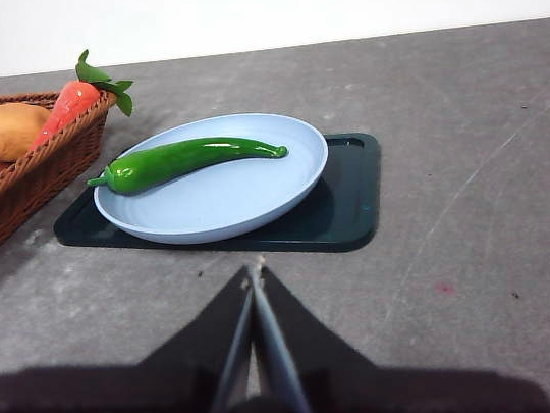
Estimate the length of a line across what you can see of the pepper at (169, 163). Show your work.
Real size ≈ 15.7 cm
Edge pixels: (88, 183), (260, 141)
Size in pixels = √((260 − 88)² + (183 − 141)²) = 177 px
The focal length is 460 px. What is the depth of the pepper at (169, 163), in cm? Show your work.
Depth = focal length × real size ÷ size in pixels = 460 × 15.7 ÷ 177 = 40.8 cm
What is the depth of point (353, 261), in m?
0.305
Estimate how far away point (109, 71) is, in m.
0.782
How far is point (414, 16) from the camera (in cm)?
65.9
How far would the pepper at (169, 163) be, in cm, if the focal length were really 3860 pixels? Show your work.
Depth = focal length × real size ÷ size in pixels = 3860 × 15.7 ÷ 177 = 342.4 cm
